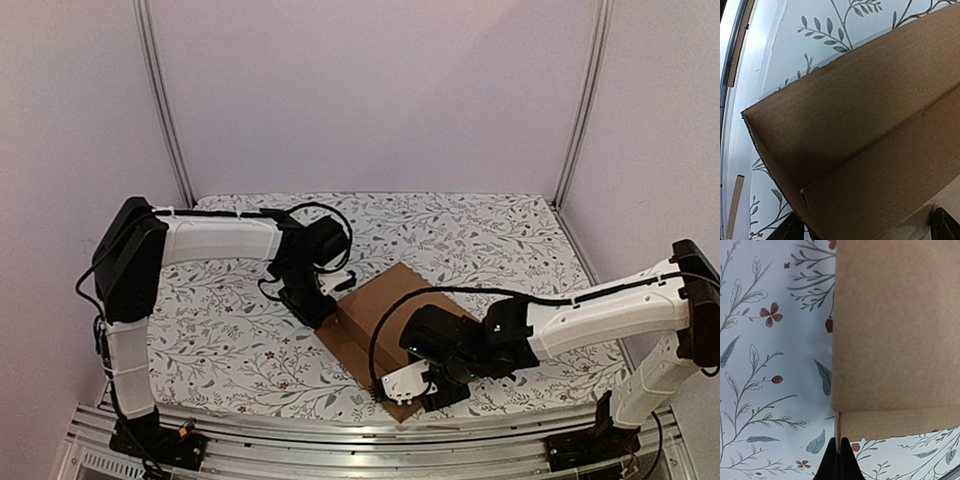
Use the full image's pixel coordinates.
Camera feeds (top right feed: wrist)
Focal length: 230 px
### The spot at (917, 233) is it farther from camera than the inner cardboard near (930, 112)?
No.

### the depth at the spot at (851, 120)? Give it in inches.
About 4.9 inches.

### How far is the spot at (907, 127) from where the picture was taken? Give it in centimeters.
About 13.3 centimeters.

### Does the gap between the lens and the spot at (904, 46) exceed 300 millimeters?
No.

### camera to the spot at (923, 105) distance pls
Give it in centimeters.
About 13.7 centimeters.

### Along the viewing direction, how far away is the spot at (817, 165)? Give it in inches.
About 4.9 inches.

